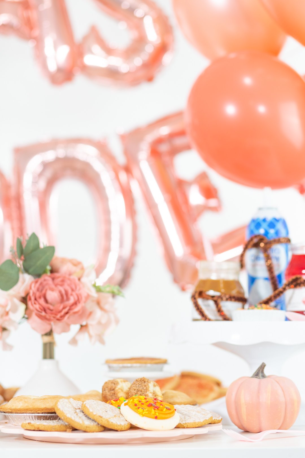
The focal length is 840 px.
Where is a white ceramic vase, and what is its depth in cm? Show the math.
Location: (48, 381)
Edges: (17, 390), (73, 383)
Apparent size = √((73 − 17)² + (390 − 383)²) = 56 px
Real size ≈ 9.2 cm
Depth = focal length × real size / apparent size = 840 × 9.2 / 56 = 138.0 cm
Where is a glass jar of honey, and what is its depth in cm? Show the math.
Location: (218, 285)
Edges: (211, 319), (224, 262)
Apparent size = √((224 − 211)² + (319 − 262)²) = 58 px
Real size ≈ 9.8 cm
Depth = focal length × real size / apparent size = 840 × 9.8 / 58 = 141.9 cm
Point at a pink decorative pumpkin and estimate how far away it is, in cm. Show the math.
Location: (262, 402)
Edges: (226, 402), (300, 403)
Apparent size = √((300 − 226)² + (403 − 402)²) = 74 px
Real size ≈ 10.5 cm
Depth = focal length × real size / apparent size = 840 × 10.5 / 74 = 119.2 cm
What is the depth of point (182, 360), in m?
2.06
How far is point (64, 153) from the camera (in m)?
2.05
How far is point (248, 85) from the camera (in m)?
1.52
